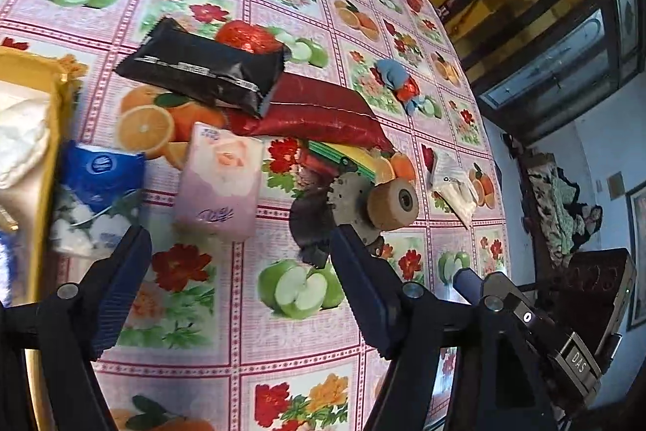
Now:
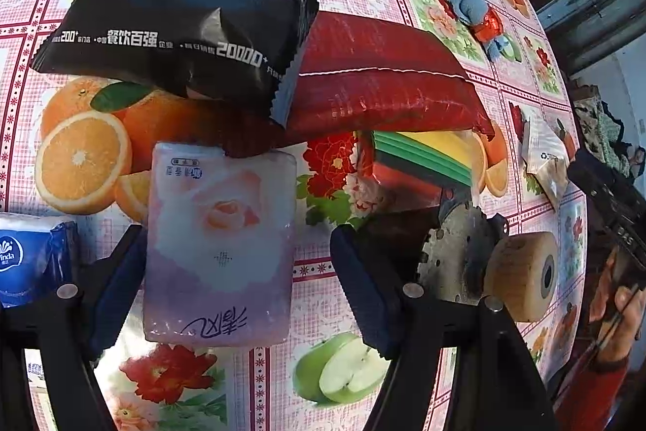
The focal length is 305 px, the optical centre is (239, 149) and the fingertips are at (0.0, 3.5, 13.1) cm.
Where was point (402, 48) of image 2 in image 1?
[332, 96]
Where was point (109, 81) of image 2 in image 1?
[165, 91]
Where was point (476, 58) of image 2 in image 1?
[395, 112]
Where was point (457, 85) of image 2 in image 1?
[364, 119]
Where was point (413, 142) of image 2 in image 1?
[335, 151]
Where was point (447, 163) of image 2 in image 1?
[358, 166]
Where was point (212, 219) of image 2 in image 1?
[221, 160]
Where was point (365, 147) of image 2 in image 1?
[304, 149]
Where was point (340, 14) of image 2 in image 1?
[297, 75]
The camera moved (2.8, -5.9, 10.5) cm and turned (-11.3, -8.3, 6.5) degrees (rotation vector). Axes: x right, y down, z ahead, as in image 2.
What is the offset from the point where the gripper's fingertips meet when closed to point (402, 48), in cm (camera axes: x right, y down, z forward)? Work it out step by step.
Same point in image 1: (332, 96)
Lens distortion: too large to triangulate
Depth by eye ≈ 14.1 cm
Right of the camera ≈ 8.8 cm
Down from the camera ≈ -5.4 cm
From the fingertips = (right, down, depth) − fingertips = (8.8, -5.4, 14.1) − (0.0, 3.5, 13.1) = (8.8, -8.9, 1.0) cm
Would closing now pinch that exact spot? no
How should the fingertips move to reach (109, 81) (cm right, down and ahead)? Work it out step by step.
Same point in image 1: (165, 91)
Lens distortion: too large to triangulate
Depth by eye ≈ 13.6 cm
Right of the camera ≈ -6.3 cm
Down from the camera ≈ -3.3 cm
From the fingertips = (right, down, depth) − fingertips = (-6.3, -3.3, 13.6) − (0.0, 3.5, 13.1) = (-6.3, -6.8, 0.5) cm
Would closing now pinch that exact spot? no
